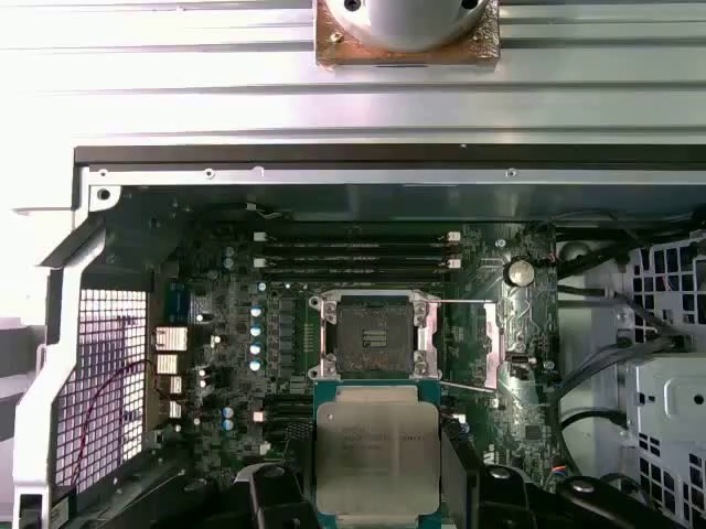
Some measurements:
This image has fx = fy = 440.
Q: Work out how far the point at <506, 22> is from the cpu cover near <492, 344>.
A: The 3D distance between the point at <506, 22> and the cpu cover near <492, 344> comes to 28.1 centimeters.
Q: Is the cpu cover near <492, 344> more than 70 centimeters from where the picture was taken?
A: No
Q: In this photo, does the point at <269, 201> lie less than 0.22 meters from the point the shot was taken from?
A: No
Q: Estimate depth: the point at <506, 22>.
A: The point at <506, 22> lies at roughly 37.7 centimeters from the camera.
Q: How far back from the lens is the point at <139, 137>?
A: The point at <139, 137> is at a depth of 37.5 centimeters.
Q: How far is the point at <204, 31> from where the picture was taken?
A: From where the picture was taken, the point at <204, 31> is about 38.1 centimeters away.
